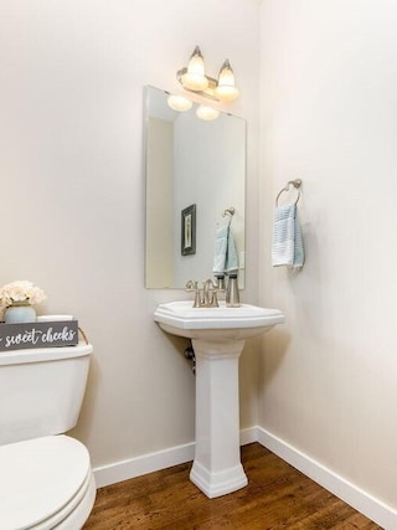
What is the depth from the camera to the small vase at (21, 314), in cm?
131.2
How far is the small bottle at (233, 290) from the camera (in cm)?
185.9
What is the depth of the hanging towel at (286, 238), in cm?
170.8
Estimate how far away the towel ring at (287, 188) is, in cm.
182.2
